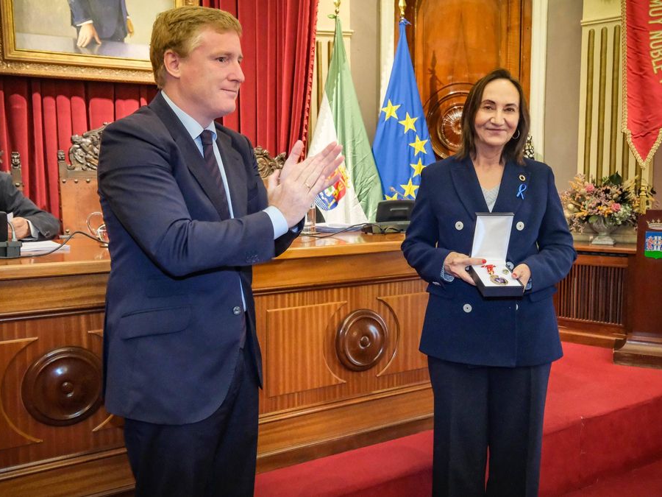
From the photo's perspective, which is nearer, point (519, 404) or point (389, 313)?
point (519, 404)

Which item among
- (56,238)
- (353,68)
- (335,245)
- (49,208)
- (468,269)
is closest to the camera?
(468,269)

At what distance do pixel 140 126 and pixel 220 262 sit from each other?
0.31m

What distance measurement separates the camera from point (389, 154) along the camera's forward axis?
4346 mm

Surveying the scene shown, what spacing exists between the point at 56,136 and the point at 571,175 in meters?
3.61

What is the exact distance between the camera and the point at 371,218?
4.21 metres

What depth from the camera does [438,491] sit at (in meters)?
1.65

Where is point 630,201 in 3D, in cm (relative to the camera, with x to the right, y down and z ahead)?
(197, -31, 376)

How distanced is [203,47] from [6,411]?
116 cm

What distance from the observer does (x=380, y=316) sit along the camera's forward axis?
7.46 ft

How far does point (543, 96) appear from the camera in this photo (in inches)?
174

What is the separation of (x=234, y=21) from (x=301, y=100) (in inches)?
122

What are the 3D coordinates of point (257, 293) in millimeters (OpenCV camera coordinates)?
(-251, 154, 2014)

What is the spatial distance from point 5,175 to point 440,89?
10.4 feet

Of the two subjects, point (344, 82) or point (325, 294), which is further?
point (344, 82)

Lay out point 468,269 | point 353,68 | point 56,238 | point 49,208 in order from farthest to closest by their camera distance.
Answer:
point 353,68 → point 49,208 → point 56,238 → point 468,269

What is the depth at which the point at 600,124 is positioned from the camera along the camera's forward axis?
4182 millimetres

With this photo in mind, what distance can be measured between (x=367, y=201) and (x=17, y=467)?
303 centimetres

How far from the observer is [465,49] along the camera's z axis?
457 centimetres

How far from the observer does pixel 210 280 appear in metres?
1.22

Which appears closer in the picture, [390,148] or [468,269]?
[468,269]

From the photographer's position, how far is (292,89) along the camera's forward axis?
14.0 ft

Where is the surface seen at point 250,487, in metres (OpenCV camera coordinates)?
(-0.19, 0.55, 1.36)
